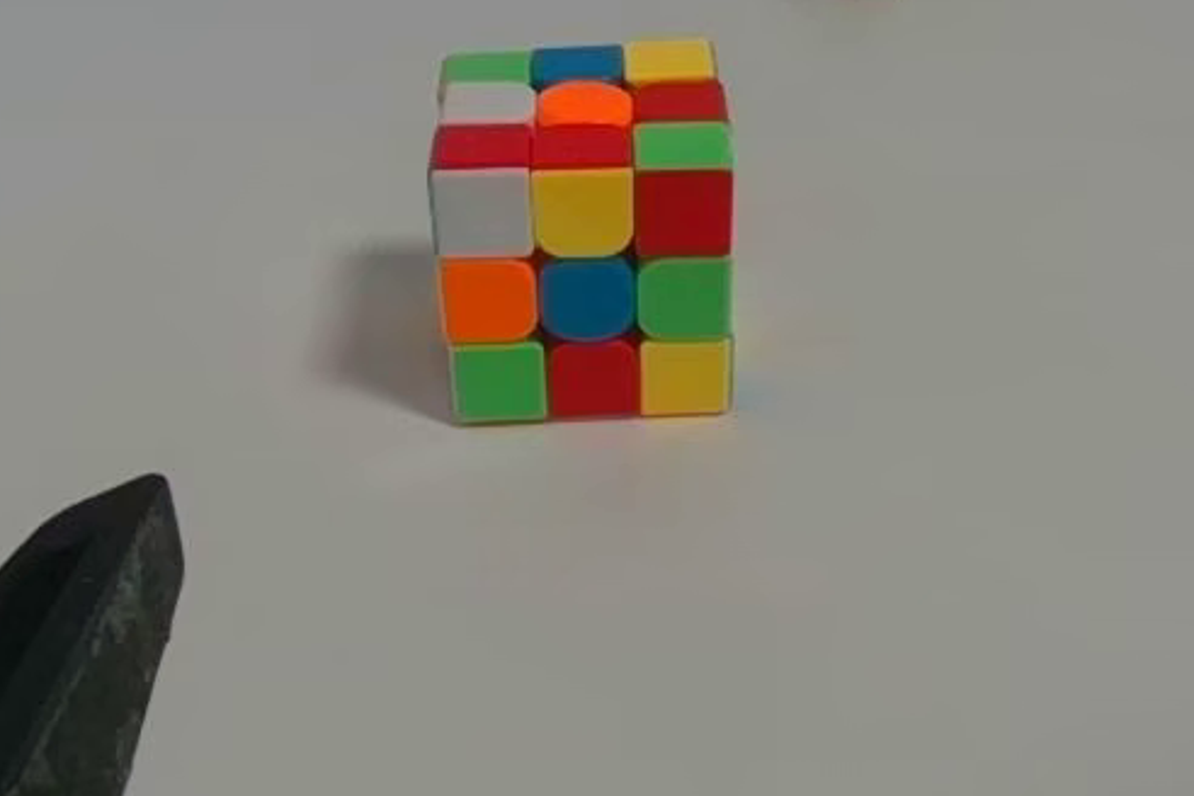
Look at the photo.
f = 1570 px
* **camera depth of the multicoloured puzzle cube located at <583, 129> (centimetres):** 29
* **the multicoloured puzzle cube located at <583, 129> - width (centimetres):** 5
